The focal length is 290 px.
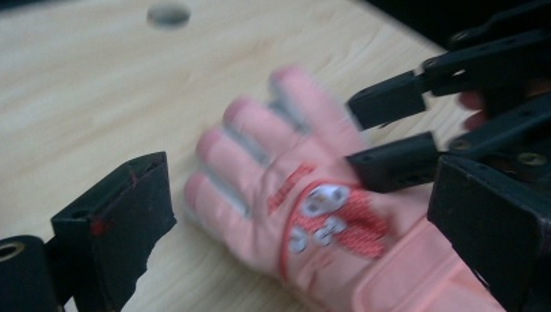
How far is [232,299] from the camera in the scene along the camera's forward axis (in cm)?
18.3

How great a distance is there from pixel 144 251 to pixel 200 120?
193 mm

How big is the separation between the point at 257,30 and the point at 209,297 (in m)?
0.294

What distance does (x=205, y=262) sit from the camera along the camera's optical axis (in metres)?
0.193

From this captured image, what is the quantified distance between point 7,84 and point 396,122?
1.180 ft

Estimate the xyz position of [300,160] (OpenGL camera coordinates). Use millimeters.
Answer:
(13, -2, -149)

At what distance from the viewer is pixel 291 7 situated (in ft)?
1.284

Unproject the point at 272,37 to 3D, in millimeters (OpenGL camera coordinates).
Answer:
(-4, 140, -347)

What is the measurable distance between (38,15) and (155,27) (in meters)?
0.123

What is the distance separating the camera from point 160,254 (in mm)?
191

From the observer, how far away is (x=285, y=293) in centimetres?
18.8

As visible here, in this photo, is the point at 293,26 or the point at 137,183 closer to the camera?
the point at 137,183

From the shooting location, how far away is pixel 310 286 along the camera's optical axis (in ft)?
0.471

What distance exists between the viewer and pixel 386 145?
0.135m

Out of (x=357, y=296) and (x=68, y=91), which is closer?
(x=357, y=296)

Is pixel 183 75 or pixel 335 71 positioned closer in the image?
pixel 183 75

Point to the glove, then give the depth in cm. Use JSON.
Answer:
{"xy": [304, 219], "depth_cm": 14.1}

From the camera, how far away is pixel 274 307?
18.3 centimetres
